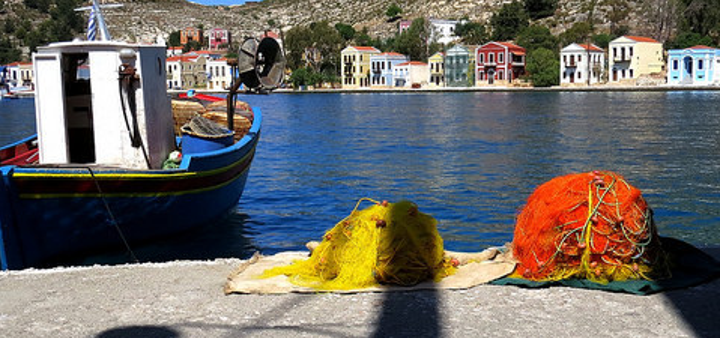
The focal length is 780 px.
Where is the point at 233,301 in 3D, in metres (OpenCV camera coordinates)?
(-0.98, 1.02, 6.09)

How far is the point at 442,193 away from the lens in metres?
19.4

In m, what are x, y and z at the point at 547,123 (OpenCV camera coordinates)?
(10.20, -2.45, 42.28)

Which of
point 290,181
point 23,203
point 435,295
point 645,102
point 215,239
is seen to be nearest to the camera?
point 435,295

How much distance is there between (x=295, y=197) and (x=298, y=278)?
13127 millimetres

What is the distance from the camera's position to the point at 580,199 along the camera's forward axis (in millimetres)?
6687

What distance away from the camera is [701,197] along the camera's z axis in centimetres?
1777

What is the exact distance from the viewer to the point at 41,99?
1117 cm

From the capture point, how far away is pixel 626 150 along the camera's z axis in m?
28.0

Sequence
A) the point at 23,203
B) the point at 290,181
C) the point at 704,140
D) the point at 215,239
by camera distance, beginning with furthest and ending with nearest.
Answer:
the point at 704,140 > the point at 290,181 > the point at 215,239 > the point at 23,203

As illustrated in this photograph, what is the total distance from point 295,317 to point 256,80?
9.46 m

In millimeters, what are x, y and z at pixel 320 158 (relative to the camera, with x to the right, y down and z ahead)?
(-1448, -392, 29053)

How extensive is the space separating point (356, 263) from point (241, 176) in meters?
9.20

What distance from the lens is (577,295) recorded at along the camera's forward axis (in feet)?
19.9

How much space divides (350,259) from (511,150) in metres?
23.0

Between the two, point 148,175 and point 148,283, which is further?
point 148,175

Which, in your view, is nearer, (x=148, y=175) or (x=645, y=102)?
(x=148, y=175)

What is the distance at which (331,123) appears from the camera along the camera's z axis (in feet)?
163

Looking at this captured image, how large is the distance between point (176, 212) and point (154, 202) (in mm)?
776

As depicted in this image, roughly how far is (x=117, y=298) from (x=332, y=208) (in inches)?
462

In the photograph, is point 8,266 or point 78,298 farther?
point 8,266

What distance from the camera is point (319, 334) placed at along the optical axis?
17.3 ft

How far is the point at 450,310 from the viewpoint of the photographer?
5.73 meters
